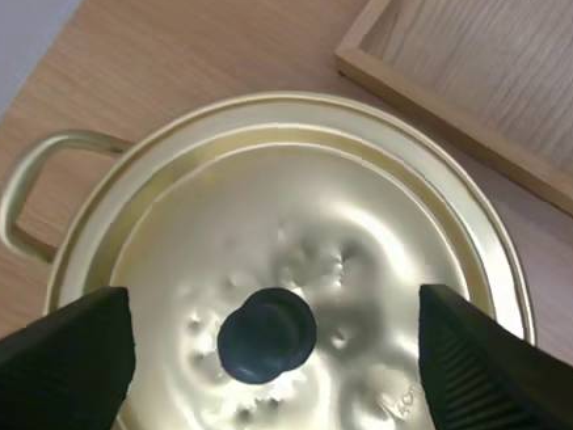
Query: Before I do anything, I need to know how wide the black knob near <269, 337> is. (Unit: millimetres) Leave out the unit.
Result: 32
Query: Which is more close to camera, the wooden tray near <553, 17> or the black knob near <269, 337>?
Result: black knob
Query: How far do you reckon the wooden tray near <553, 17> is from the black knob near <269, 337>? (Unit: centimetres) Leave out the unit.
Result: 19.6
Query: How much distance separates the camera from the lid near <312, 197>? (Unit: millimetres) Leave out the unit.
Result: 180
